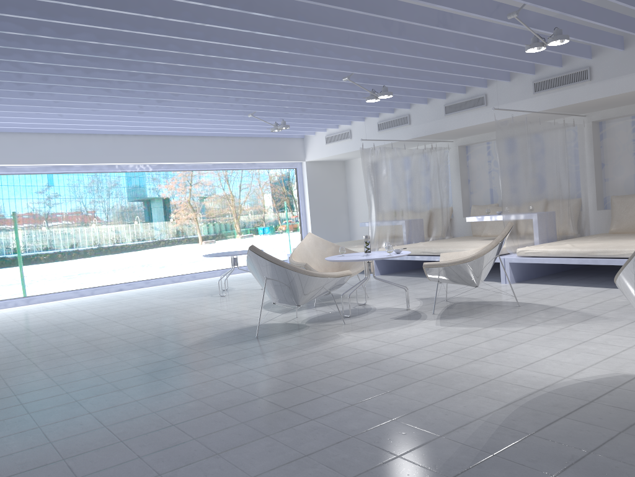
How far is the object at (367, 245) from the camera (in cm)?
529.8
